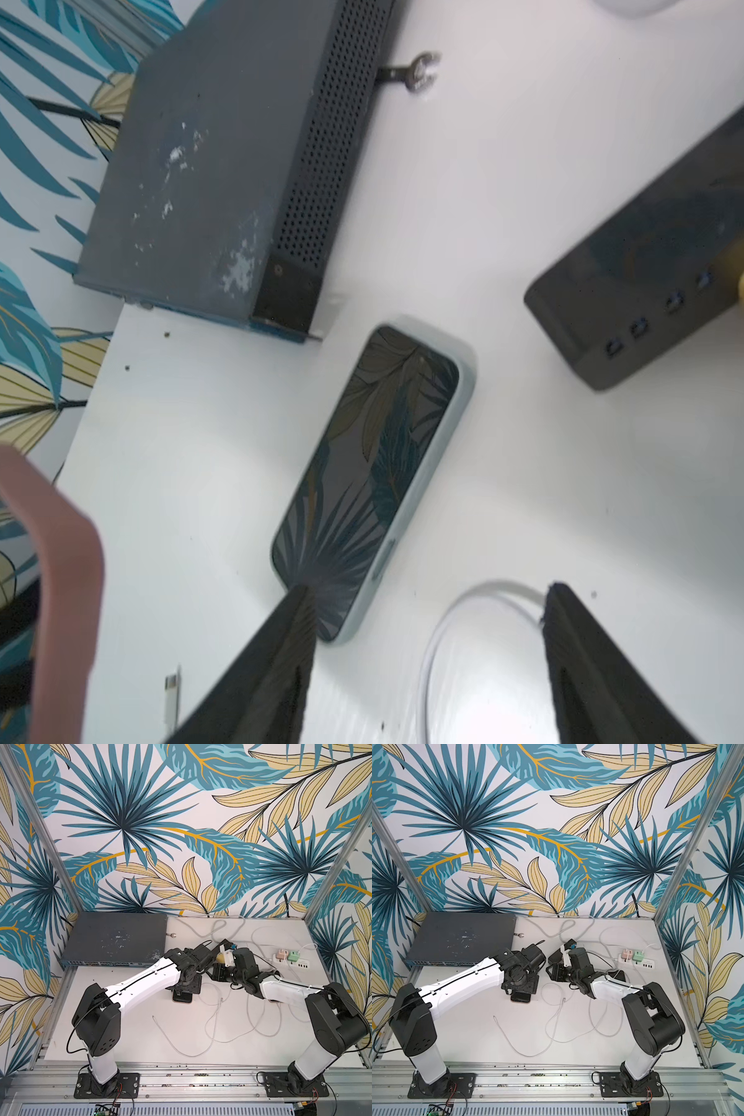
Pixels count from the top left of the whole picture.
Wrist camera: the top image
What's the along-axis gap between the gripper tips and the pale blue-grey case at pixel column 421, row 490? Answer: around 0.092 m
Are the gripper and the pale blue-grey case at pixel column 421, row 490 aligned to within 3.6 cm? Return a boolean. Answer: false
